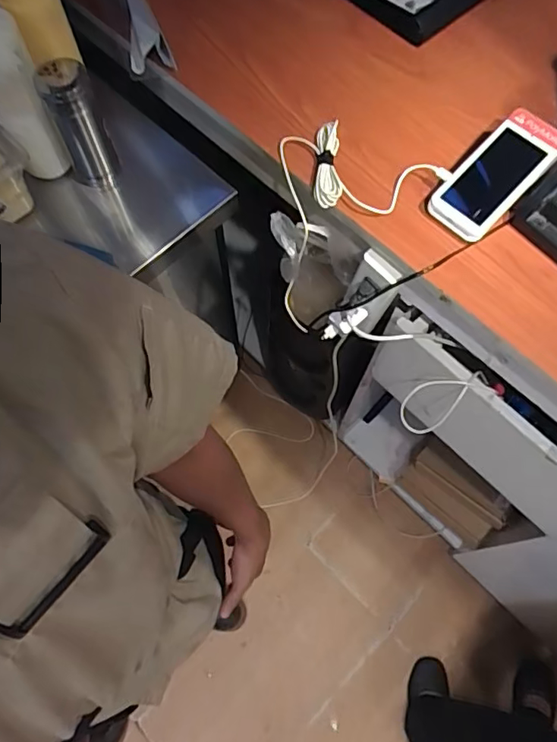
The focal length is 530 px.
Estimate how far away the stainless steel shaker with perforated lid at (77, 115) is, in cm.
70.2
